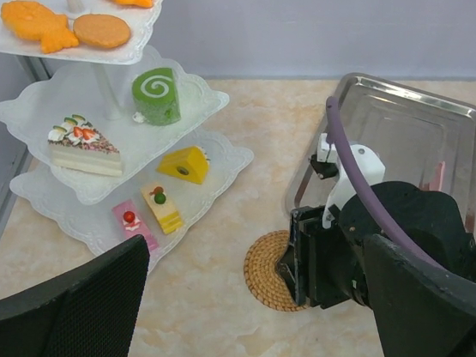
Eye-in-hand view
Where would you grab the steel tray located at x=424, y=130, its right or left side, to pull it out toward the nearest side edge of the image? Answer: right
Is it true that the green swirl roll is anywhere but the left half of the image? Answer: no
